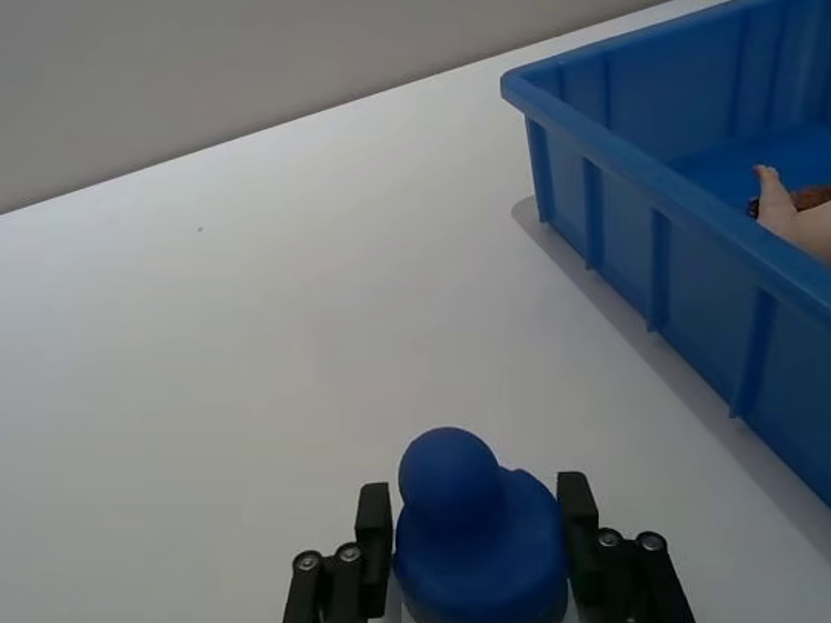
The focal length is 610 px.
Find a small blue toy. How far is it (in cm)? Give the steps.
Position in the image: (470, 517)
Edges: (398, 530), (561, 525)
Size in pixels = sqrt((561 - 398)**2 + (530 - 525)**2) = 163 px
True size ~ 4.2 cm
Depth = focal length * true size / size in pixels = 610 * 4.2 / 163 = 15.7 cm
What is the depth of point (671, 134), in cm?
29.8
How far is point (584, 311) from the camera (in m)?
0.235
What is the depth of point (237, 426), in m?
0.217
